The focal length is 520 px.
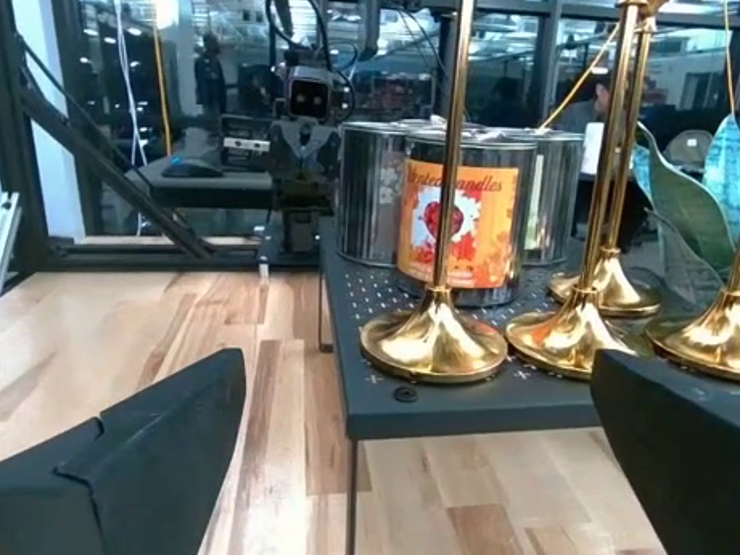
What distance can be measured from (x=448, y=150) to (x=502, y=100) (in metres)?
3.302

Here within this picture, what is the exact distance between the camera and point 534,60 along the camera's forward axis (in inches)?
125.24

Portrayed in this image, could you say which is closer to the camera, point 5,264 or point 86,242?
point 5,264

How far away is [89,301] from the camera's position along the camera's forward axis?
594 millimetres

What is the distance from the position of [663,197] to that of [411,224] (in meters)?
0.187

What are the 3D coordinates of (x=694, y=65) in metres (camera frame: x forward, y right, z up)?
(3.325, 2.104, 1.379)

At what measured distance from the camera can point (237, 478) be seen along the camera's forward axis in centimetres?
34.3

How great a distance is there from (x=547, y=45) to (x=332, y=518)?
3428 millimetres

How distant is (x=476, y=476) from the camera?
35.6 centimetres

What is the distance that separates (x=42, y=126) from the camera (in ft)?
2.182

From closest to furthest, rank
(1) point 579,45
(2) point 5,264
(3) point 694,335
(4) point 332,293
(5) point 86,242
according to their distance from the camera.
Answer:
(3) point 694,335, (4) point 332,293, (2) point 5,264, (5) point 86,242, (1) point 579,45

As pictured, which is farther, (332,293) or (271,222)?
(271,222)

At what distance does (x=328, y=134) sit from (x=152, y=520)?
0.522 m

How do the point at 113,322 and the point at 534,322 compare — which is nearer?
the point at 534,322

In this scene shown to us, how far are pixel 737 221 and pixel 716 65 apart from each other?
12.395ft

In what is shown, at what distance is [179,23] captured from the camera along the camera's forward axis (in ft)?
8.346

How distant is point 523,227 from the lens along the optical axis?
298mm

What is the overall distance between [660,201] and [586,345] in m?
0.182

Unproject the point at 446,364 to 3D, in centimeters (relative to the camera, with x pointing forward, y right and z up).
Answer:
(21.3, 3.1, -3.5)

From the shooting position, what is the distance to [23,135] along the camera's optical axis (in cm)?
66.9

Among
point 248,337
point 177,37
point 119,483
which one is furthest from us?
point 177,37

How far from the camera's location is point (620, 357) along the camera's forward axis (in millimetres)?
98

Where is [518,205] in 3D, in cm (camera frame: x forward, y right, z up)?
(28.6, 8.2, 4.0)
